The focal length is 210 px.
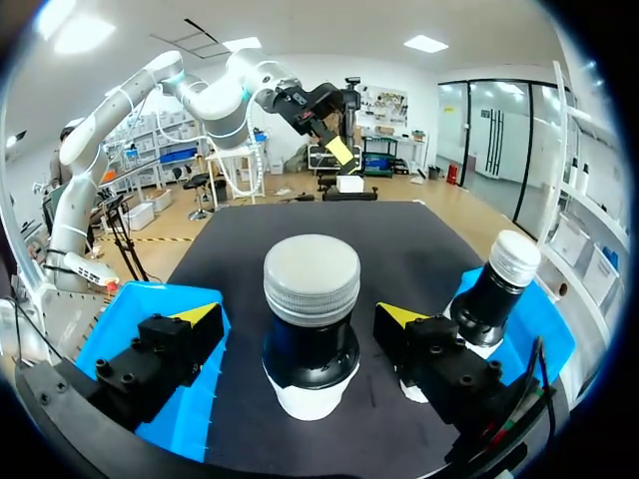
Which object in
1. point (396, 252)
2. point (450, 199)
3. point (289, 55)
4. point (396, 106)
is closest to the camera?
point (396, 252)

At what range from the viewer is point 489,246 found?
166.6cm

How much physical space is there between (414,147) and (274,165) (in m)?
3.10

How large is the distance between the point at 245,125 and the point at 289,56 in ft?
13.74

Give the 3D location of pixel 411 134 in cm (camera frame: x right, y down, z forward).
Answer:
(231.2, -221.3, 391.7)

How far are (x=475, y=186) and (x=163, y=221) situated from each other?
5193 mm

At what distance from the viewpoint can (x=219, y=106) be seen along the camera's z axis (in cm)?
33.1

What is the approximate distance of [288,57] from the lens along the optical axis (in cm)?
306.7

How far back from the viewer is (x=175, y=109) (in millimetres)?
2999

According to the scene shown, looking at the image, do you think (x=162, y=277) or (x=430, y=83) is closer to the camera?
(x=162, y=277)

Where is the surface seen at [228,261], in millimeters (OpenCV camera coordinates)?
(-156, 56, 392)

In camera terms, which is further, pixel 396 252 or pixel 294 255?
pixel 396 252

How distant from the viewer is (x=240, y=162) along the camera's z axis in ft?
10.10

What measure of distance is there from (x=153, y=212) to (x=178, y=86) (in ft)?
8.05

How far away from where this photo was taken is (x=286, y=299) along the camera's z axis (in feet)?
0.24

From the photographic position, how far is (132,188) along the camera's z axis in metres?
3.51

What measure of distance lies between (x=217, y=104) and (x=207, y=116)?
1.25 inches

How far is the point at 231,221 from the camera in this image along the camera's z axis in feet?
1.78

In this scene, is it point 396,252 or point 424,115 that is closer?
point 396,252

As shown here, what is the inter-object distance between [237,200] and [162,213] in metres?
1.14

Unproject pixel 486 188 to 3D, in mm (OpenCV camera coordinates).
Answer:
(3250, -827, 2745)

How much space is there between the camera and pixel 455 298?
13.7cm

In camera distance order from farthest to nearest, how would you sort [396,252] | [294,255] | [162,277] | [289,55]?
[289,55] > [162,277] > [396,252] > [294,255]
